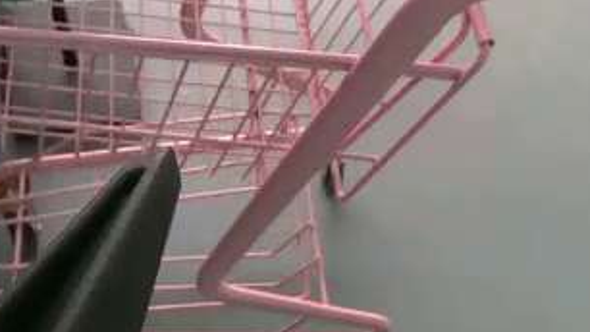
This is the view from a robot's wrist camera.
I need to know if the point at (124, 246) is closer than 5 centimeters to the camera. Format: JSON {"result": false}
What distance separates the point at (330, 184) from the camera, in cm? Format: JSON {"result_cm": 120.5}
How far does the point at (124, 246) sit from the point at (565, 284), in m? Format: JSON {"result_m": 1.265}
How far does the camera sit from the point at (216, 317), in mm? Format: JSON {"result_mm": 1042}
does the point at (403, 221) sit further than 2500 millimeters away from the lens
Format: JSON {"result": false}
